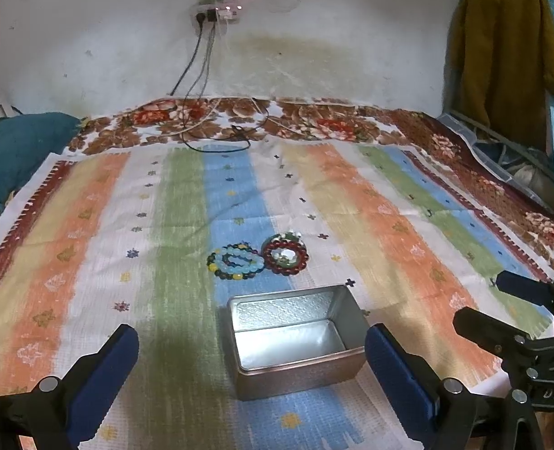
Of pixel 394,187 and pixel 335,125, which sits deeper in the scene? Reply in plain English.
Of pixel 394,187 and pixel 335,125, the one with the larger depth is pixel 335,125.
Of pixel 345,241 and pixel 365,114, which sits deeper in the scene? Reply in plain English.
Of pixel 345,241 and pixel 365,114, the one with the larger depth is pixel 365,114.
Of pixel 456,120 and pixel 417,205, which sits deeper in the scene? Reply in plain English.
Of pixel 456,120 and pixel 417,205, the one with the larger depth is pixel 456,120.
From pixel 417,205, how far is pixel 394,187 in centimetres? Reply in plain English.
A string stretched from pixel 417,205 to pixel 394,187 would measure 8.8 centimetres.
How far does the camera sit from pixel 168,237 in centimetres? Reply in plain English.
Pixel 168,237 sits 45.1 centimetres from the camera.
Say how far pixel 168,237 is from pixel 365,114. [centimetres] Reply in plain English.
A string stretched from pixel 168,237 to pixel 365,114 would measure 101.9 centimetres.
